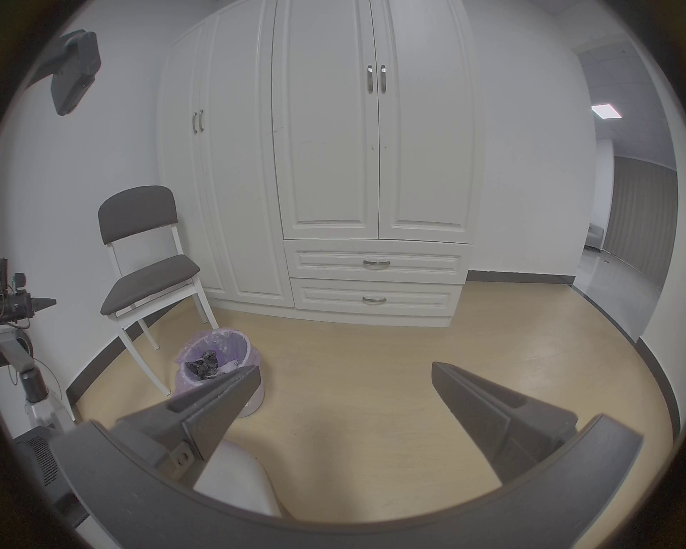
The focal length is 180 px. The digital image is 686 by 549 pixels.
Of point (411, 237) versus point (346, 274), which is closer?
point (411, 237)

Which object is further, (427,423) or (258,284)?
(258,284)

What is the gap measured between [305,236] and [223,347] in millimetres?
525

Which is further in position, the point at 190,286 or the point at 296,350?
the point at 296,350

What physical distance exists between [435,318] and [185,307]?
1586 millimetres

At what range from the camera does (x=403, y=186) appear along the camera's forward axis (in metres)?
0.610

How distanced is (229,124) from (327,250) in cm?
70.3

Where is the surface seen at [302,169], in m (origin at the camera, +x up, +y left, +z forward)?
(0.398, 0.152, 0.633)

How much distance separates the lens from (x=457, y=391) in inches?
2.66

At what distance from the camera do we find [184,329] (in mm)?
869

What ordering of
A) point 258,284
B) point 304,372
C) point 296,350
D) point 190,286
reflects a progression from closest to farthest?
point 190,286 → point 304,372 → point 296,350 → point 258,284

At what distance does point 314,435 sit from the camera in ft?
1.491

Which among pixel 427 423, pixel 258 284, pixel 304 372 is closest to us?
pixel 427 423

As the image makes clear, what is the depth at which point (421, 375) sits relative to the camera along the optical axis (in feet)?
2.082

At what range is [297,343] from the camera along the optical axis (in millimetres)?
819

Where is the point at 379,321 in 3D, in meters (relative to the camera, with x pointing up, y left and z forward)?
(-0.231, -0.186, 0.900)

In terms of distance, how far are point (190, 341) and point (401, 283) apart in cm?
83.2

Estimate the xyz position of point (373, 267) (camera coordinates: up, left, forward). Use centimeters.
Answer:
(3.0, -12.8, 76.1)

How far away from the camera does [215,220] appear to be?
780mm

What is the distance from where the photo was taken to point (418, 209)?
639 mm

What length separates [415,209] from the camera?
0.640m

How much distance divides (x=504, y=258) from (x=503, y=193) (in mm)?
491

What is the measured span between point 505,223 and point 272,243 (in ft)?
4.984
